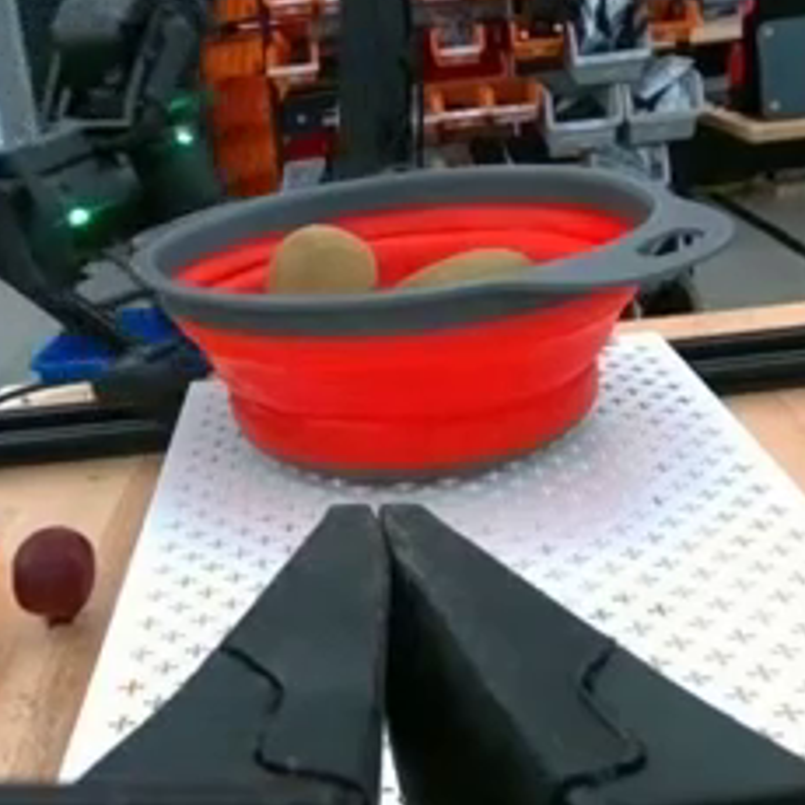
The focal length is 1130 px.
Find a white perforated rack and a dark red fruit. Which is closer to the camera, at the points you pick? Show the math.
White perforated rack: at (649, 519), depth ≈ 35.5 cm
Dark red fruit: at (57, 572), depth ≈ 59.7 cm
Depths: 35.5 < 59.7
Closer: white perforated rack
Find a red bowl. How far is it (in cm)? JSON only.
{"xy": [400, 383], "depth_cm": 36.5}
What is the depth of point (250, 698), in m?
0.068
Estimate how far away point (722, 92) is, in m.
2.523
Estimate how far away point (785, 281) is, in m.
3.541
